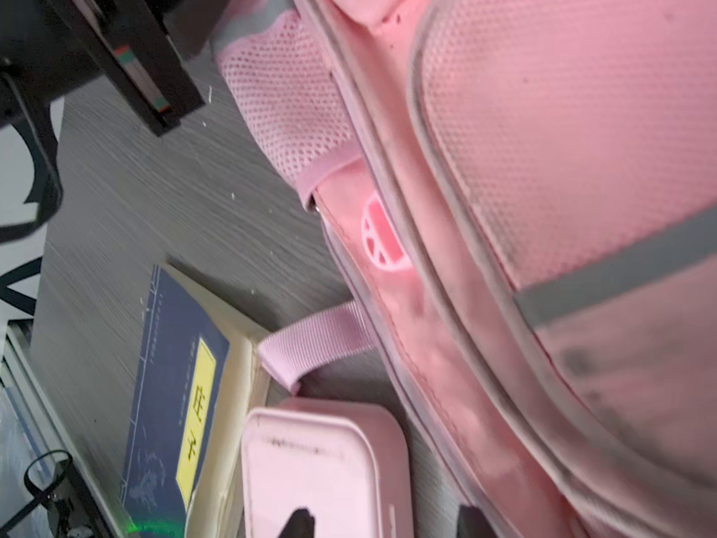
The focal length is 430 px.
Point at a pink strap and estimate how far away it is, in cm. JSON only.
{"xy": [323, 337], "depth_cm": 19.8}
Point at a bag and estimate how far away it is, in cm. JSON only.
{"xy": [649, 134], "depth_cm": 9.9}
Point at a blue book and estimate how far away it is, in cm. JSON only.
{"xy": [203, 381], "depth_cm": 24.4}
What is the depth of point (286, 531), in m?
0.08
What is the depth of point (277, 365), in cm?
20.3
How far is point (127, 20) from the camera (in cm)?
14.9
